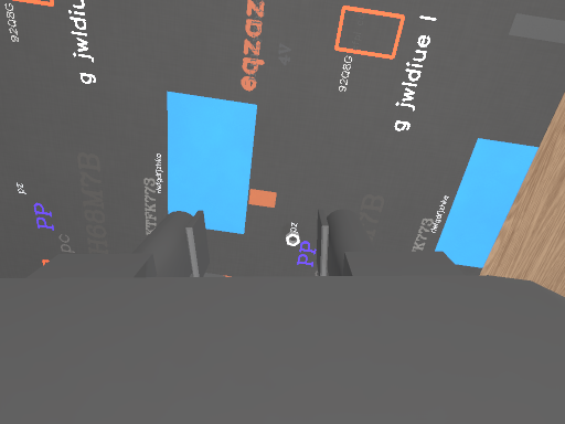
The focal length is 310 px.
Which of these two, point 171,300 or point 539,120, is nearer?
point 171,300

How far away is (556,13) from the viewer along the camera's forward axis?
0.175 metres

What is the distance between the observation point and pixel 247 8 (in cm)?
17.9

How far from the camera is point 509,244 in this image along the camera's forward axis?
100.1cm

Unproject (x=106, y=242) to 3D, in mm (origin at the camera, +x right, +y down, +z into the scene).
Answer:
(-139, 24, 244)

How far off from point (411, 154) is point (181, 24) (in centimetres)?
16.6

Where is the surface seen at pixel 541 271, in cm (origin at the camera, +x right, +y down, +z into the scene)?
(86.7, 19.8, 103.5)

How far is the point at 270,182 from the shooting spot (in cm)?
22.0

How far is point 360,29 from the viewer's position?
0.181 metres

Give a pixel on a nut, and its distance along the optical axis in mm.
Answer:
[292,242], 235 mm

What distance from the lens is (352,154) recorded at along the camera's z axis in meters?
0.210

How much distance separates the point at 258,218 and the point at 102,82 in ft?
0.445

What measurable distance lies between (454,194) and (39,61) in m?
0.288

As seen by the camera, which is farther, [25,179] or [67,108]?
[25,179]

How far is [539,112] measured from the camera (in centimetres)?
19.5

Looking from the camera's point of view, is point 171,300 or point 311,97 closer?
point 171,300

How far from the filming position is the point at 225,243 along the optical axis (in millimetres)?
240

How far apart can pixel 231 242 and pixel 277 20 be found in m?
0.153
